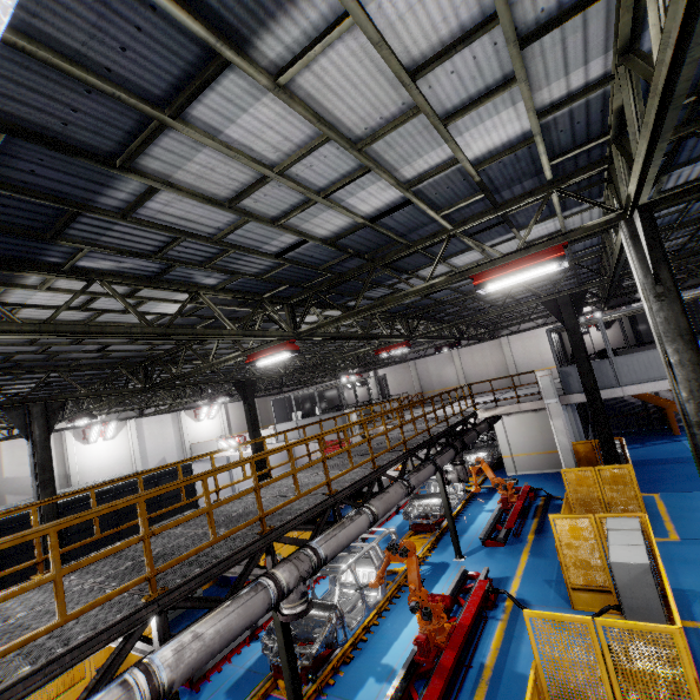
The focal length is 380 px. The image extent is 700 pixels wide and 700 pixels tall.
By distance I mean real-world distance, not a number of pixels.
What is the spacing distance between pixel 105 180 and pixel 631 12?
5.52 metres

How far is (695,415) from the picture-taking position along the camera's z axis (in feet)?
18.6

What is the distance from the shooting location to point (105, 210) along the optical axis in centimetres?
479

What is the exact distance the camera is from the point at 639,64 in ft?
11.7

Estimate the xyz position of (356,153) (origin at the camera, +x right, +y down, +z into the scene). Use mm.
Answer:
(82, -2450, 4681)

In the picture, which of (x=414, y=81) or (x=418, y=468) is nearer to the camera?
(x=414, y=81)

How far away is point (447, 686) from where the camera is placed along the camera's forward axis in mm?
7782

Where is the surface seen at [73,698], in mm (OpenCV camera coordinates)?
(-7040, 8864, 9698)

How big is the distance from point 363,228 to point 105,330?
4.73 m

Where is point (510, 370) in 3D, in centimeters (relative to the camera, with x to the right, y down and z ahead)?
(1214, 153, 2842)

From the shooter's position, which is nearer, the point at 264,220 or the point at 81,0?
the point at 81,0

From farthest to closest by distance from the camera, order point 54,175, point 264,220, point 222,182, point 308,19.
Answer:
point 264,220 > point 222,182 > point 54,175 > point 308,19

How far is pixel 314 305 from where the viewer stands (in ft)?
36.7

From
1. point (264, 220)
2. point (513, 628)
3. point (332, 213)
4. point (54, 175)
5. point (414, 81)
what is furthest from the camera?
point (513, 628)

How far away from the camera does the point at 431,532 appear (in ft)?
51.5

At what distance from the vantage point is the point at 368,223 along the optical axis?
264 inches

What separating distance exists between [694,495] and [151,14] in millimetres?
19332

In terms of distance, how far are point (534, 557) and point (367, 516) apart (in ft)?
23.5

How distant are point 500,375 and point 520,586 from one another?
20182mm

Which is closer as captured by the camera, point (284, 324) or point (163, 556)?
point (163, 556)

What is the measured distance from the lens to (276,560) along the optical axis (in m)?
6.67

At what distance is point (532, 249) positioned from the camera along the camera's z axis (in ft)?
22.9

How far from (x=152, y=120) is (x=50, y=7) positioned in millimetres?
1098
